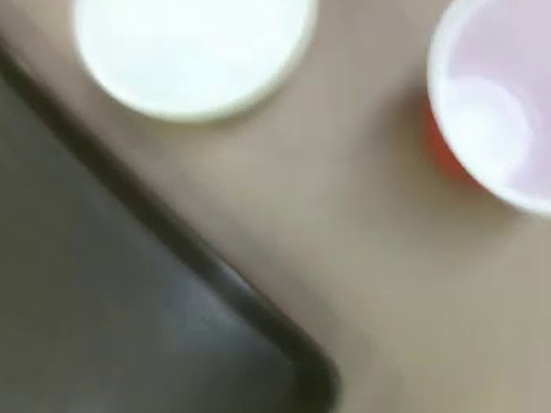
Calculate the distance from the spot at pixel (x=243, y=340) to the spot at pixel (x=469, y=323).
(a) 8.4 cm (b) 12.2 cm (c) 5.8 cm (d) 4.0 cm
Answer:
b
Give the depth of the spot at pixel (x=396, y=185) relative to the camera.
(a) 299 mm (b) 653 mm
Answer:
a
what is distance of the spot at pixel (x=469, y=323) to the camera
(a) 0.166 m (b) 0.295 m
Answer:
b
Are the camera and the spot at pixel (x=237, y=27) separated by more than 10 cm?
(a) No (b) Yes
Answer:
b
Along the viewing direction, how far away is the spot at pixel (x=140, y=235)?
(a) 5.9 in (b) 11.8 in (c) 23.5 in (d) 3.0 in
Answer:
b
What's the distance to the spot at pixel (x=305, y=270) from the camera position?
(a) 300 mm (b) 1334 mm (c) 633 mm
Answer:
a
